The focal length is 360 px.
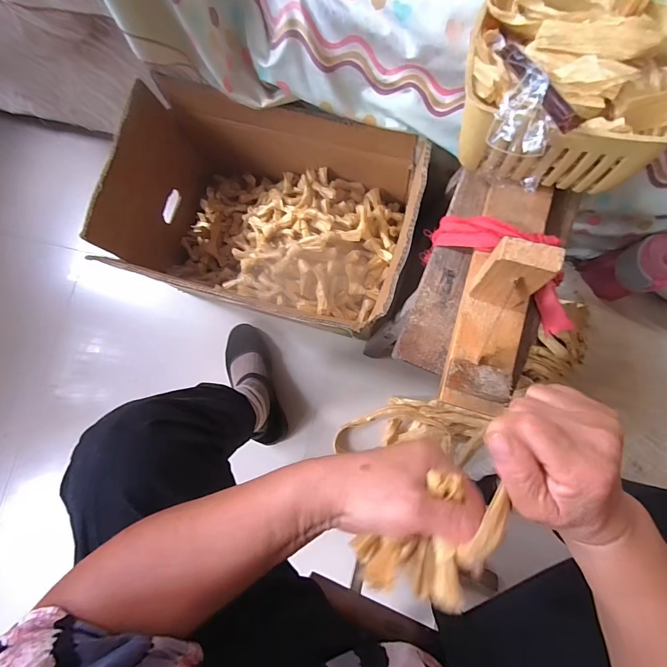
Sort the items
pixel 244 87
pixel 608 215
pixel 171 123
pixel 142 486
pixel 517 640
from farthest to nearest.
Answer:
pixel 171 123 > pixel 608 215 > pixel 244 87 > pixel 517 640 > pixel 142 486

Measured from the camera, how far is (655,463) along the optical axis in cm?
48.1

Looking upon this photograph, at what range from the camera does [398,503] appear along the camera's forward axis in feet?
0.750

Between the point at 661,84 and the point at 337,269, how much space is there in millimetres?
402

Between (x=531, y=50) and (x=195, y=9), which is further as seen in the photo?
(x=195, y=9)

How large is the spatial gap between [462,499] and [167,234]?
0.689 metres

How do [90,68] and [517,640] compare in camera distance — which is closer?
[517,640]

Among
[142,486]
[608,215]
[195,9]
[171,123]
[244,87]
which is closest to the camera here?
[142,486]

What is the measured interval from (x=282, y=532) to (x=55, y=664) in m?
0.135

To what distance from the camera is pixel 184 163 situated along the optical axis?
0.695m

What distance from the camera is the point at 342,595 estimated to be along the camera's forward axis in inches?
16.44

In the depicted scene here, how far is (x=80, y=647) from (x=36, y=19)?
2.189 ft

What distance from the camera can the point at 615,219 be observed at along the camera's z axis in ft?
1.825

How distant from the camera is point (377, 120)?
483mm

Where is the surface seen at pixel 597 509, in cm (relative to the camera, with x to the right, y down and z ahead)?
(15.2, 10.1, 21.0)

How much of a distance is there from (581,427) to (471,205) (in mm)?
268

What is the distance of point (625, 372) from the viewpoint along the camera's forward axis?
1.623 ft

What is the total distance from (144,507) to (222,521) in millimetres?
86

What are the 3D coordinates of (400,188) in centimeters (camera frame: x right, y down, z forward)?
(12.3, -26.7, 67.3)

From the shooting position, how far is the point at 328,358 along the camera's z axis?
727mm

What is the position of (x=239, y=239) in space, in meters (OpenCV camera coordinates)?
(-0.177, -0.176, 0.685)

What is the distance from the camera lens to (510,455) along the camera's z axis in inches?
8.40

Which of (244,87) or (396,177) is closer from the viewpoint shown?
(244,87)
